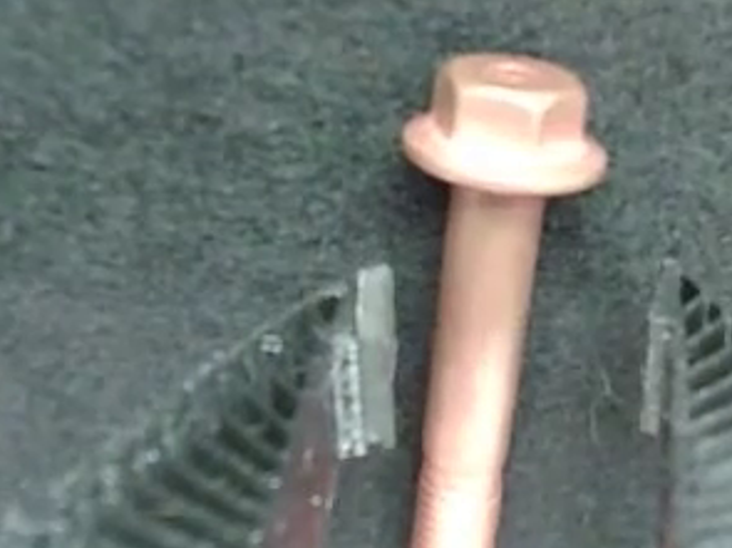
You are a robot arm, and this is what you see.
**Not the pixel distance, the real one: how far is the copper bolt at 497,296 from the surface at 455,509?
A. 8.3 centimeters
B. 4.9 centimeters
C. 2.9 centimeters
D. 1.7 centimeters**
C

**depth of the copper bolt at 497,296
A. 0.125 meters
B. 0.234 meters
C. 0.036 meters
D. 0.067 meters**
A

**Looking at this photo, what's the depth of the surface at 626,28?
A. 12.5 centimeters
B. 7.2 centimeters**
A

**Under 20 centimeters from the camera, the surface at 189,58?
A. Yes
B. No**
A

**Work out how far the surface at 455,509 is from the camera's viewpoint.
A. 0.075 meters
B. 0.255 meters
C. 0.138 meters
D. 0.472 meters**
C

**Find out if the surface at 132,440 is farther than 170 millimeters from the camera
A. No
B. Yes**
A

